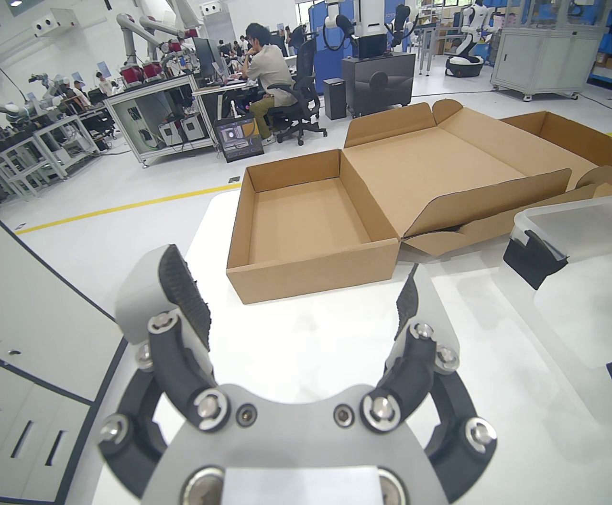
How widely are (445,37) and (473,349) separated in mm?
6598

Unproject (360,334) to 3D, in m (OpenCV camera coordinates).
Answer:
(0.074, 0.090, 0.260)

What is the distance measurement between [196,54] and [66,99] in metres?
2.678

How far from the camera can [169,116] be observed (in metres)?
2.906

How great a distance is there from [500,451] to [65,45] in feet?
26.044

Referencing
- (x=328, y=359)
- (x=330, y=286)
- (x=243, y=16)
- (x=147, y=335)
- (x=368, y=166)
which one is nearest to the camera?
(x=147, y=335)

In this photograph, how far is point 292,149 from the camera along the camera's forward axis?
8.956ft

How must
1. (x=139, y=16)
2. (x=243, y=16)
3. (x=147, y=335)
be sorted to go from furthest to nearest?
1. (x=243, y=16)
2. (x=139, y=16)
3. (x=147, y=335)

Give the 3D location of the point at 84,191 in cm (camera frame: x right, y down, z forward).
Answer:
(-274.3, -83.4, 280.4)

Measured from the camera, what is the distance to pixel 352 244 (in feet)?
1.197

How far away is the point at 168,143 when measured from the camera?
297.4cm

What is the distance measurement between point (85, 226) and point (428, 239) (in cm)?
291.2

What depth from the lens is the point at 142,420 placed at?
0.066 m

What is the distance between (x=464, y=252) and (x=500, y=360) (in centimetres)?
15.1

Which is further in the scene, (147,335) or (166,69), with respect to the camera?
(166,69)

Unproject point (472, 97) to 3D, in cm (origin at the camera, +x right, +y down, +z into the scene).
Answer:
(260.9, -233.2, 316.0)

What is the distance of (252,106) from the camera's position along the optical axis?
2614 millimetres

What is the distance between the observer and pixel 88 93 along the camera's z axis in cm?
364.5

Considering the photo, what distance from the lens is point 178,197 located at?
7.291 ft

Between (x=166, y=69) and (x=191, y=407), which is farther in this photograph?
(x=166, y=69)

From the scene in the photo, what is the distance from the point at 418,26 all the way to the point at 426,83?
1.051 meters

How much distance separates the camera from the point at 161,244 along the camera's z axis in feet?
5.610
